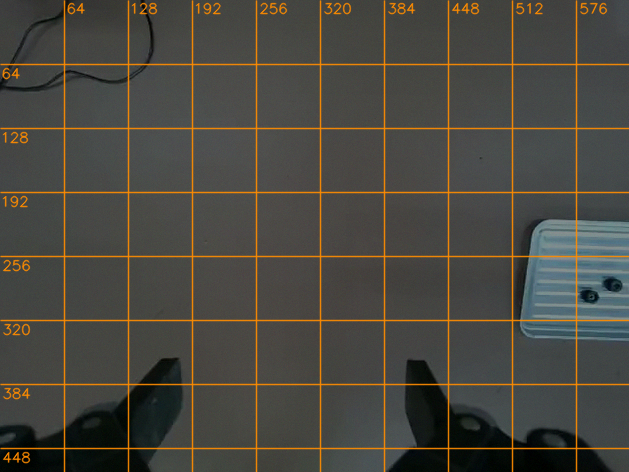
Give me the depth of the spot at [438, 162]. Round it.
The spot at [438, 162] has a depth from the camera of 59 cm.

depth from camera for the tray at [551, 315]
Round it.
From the viewpoint of this photo, the tray at [551, 315] is 63 cm away.

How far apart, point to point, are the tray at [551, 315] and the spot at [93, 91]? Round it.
The segment joining the tray at [551, 315] and the spot at [93, 91] has a length of 81 cm.

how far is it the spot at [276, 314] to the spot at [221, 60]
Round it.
The direct distance between the spot at [276, 314] and the spot at [221, 60] works out to 40 cm.

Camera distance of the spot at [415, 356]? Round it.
The image puts the spot at [415, 356] at a depth of 65 cm.

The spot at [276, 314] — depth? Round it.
Seen from the camera, the spot at [276, 314] lies at a depth of 63 cm.

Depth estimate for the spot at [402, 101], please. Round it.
The distance between the lens and the spot at [402, 101] is 58 cm.

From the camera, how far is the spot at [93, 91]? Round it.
The scene depth at the spot at [93, 91] is 57 cm.

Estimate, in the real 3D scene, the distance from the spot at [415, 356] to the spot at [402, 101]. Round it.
The straight-line distance between the spot at [415, 356] and the spot at [402, 101] is 41 cm.

